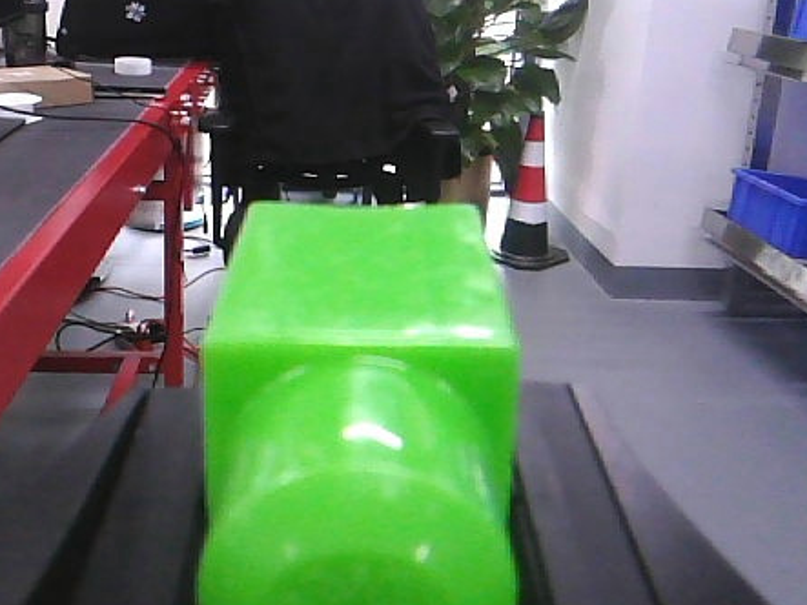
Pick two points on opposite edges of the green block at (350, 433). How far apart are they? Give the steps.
Real size ≈ 3.1 cm
Opposite edges: (204, 433), (515, 435)
Size in pixels = √((515 − 204)² + (435 − 433)²) = 311 px
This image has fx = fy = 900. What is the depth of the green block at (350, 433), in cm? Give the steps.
Distance = focal length × real size ÷ size in pixels = 900 × 3.1 ÷ 311 = 9.0 cm
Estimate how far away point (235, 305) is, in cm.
9.4
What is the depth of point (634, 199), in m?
2.810
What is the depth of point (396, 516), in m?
0.078
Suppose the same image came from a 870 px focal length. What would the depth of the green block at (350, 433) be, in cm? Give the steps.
Distance = focal length × real size ÷ size in pixels = 870 × 3.1 ÷ 311 = 8.7 cm
